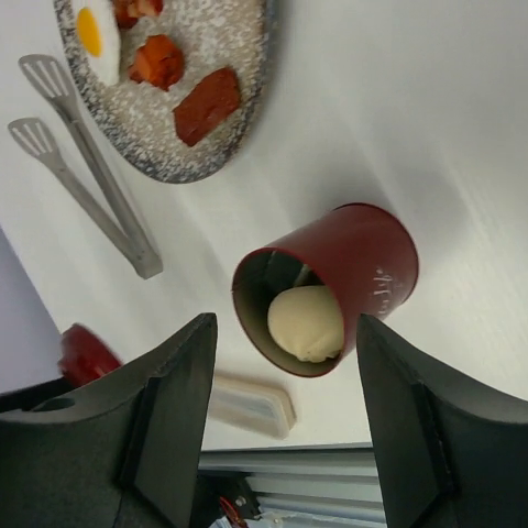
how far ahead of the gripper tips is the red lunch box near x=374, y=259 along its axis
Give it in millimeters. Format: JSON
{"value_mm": 90}
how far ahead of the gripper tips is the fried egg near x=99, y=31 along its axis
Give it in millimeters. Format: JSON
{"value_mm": 313}
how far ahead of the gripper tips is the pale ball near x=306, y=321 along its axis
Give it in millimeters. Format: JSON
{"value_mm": 58}
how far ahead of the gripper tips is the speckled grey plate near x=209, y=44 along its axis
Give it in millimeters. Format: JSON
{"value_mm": 263}
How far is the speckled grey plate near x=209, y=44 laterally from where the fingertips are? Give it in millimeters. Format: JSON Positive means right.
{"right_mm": -60}
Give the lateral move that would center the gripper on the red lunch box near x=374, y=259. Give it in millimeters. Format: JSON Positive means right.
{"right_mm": 53}
